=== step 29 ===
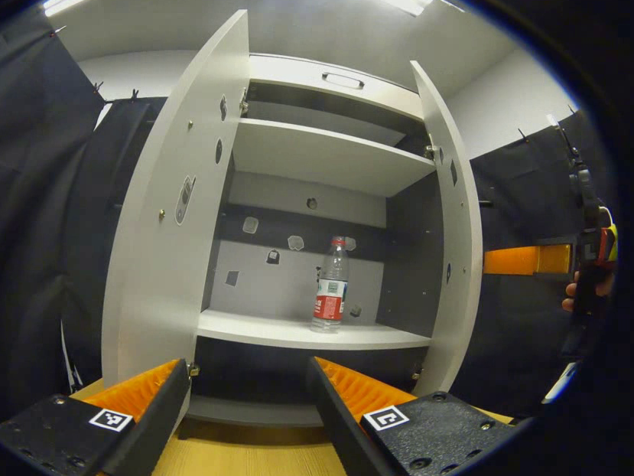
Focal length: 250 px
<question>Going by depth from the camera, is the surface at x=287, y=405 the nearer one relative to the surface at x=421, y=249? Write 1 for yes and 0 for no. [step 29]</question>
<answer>1</answer>
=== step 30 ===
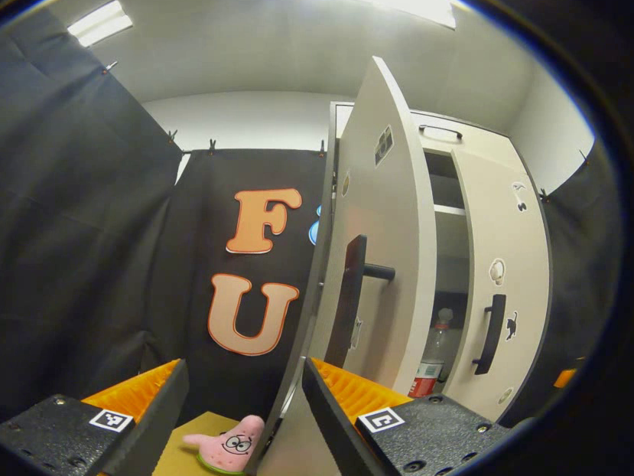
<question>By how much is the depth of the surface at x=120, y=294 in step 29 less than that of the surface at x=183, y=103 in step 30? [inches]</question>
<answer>65.6</answer>
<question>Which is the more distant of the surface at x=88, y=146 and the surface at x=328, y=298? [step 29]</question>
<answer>surface at x=88, y=146</answer>
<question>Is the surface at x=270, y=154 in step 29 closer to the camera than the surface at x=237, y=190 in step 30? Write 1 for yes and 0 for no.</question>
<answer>1</answer>
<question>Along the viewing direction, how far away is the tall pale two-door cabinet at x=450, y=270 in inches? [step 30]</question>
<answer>26.5</answer>
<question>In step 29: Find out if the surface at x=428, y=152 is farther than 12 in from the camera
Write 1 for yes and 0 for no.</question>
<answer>1</answer>
